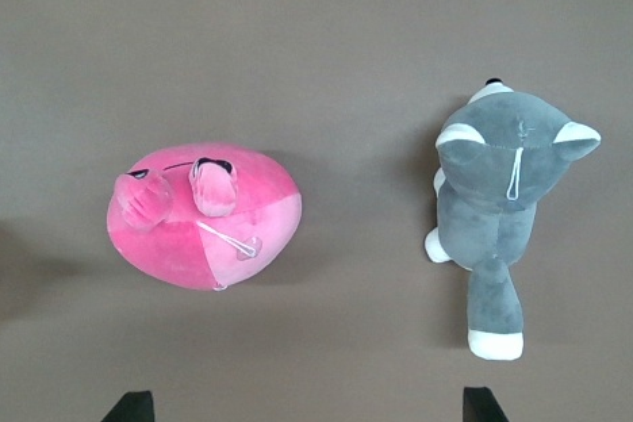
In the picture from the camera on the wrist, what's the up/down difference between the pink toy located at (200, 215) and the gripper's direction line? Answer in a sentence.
In the wrist camera image, the vertical offset of the pink toy located at (200, 215) from the gripper's pointing line is 20 mm up.

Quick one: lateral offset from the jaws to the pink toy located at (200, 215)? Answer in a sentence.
The lateral shift required before the jaws line up with the pink toy located at (200, 215) is 109 mm to the left.

